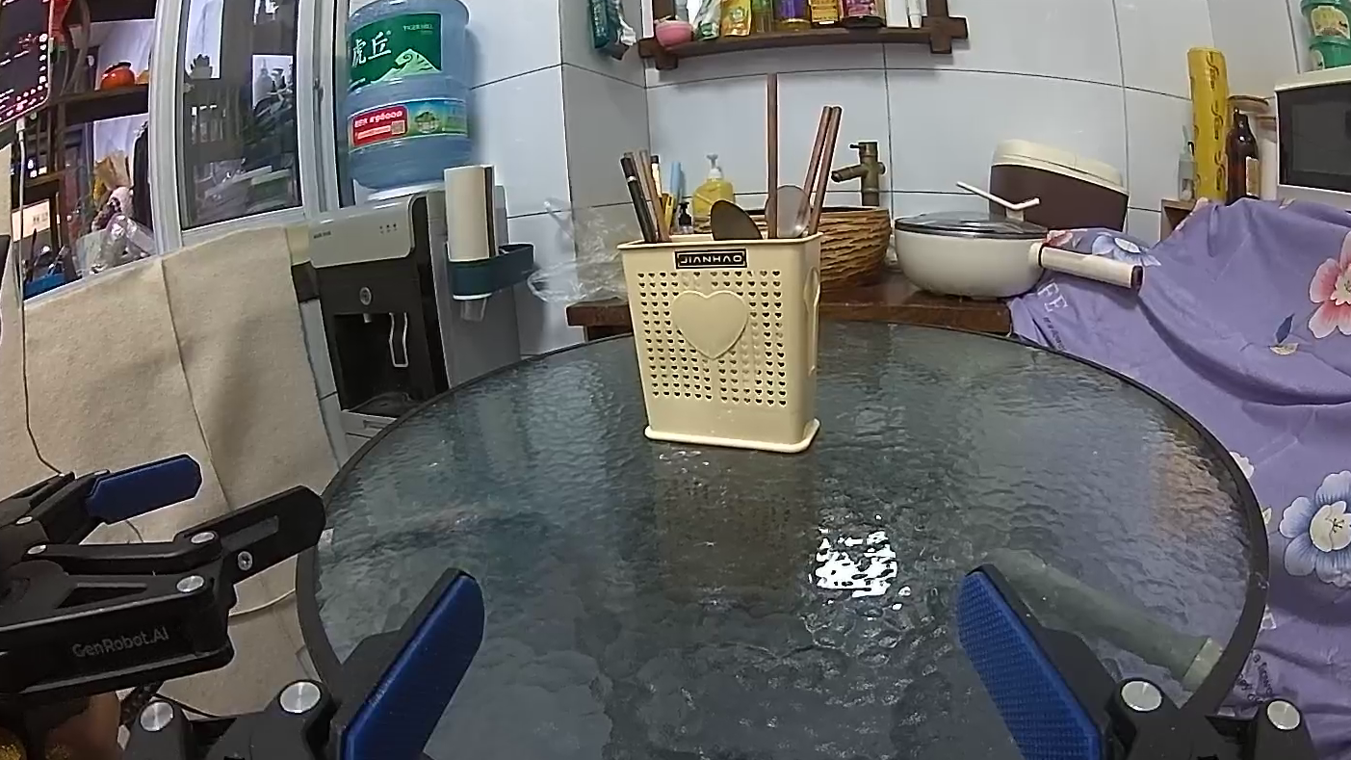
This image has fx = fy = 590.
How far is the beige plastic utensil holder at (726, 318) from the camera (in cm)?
44.5
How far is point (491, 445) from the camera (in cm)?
49.2
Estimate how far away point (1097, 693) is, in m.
0.069
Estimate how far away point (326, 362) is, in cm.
104.2
